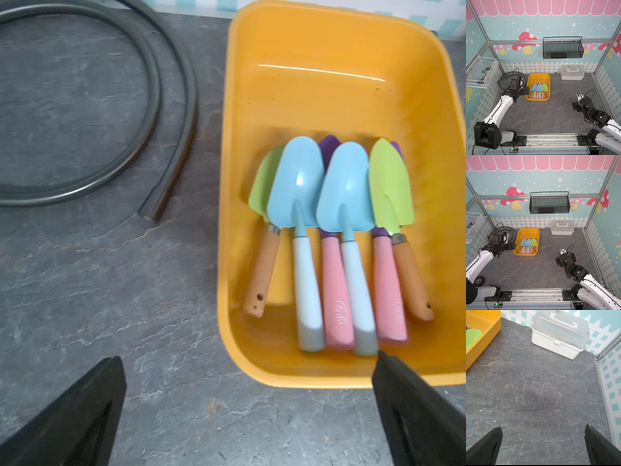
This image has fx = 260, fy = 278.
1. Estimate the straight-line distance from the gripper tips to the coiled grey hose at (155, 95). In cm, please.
30cm
